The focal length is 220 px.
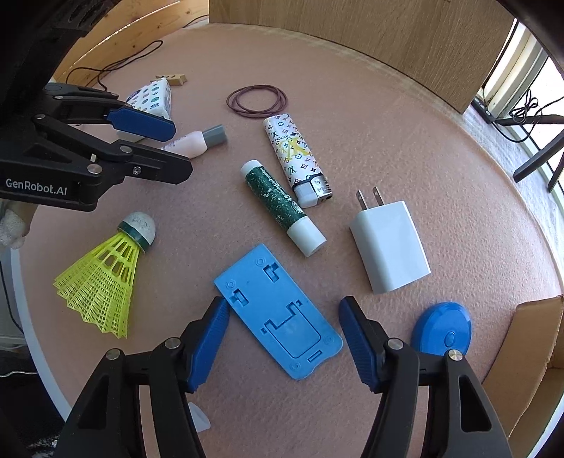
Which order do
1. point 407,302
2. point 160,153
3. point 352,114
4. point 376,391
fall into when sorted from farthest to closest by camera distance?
1. point 352,114
2. point 407,302
3. point 160,153
4. point 376,391

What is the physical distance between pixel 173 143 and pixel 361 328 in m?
0.17

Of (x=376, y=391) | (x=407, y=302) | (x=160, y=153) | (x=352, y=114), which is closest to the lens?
(x=376, y=391)

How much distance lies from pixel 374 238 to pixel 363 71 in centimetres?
22.7

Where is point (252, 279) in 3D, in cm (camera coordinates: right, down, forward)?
(-1.7, 1.9, 11.9)

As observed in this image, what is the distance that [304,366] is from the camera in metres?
0.11

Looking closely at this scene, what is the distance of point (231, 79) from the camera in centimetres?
18.3

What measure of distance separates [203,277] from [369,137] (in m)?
0.16

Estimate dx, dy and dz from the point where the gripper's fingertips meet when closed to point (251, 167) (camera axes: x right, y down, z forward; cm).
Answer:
(-2.1, -8.5, 0.1)

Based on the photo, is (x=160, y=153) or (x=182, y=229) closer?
(x=160, y=153)

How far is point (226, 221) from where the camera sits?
136 mm

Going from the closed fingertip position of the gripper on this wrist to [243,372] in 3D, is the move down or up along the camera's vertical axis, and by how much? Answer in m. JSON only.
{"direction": "down", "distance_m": 0.039}

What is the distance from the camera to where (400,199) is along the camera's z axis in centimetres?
13.8

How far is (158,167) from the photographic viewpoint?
0.10 metres

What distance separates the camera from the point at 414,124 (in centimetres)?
16.0

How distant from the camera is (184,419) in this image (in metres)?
0.04

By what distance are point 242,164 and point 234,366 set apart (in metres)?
0.14

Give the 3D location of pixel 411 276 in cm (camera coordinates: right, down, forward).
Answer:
(6.9, 1.7, 10.2)

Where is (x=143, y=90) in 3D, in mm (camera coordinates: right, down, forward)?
(-148, -164, 150)

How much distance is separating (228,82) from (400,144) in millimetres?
185

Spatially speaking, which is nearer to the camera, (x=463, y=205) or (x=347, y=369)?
(x=347, y=369)

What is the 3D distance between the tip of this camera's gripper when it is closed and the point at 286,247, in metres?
0.04

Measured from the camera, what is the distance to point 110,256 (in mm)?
101

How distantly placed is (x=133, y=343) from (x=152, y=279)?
0.166ft

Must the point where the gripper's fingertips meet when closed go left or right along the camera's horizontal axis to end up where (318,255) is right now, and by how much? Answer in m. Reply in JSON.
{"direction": "right", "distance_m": 0.020}

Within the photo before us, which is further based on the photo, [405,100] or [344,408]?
[405,100]

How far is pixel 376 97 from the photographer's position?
0.562 ft
